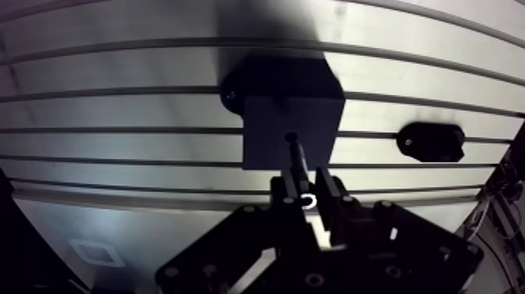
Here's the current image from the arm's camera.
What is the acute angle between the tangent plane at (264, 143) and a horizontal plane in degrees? 1
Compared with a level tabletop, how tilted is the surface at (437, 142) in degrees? 56
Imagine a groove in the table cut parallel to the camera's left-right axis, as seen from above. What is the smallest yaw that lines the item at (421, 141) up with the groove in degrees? 1
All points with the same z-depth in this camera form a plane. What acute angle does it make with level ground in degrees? 42
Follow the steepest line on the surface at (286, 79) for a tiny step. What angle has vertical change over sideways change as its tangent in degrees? 90
